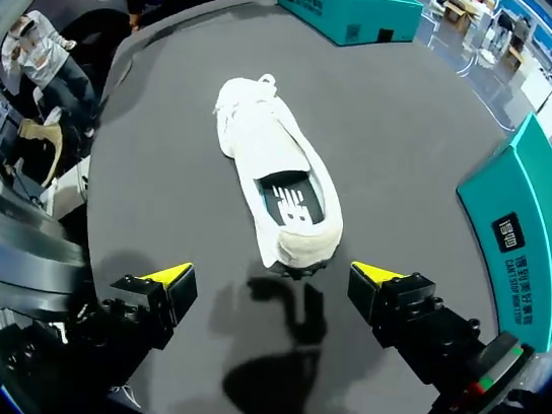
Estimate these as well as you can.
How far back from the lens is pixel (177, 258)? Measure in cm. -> Close to 26.0 centimetres.
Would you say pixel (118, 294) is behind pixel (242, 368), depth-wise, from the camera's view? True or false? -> False.
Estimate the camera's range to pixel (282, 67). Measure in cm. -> Somewhere near 36.4 centimetres.
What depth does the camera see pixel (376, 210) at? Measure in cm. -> Roughly 26.8 centimetres from the viewpoint.
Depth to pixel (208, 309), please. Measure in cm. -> It's about 23.8 centimetres away.
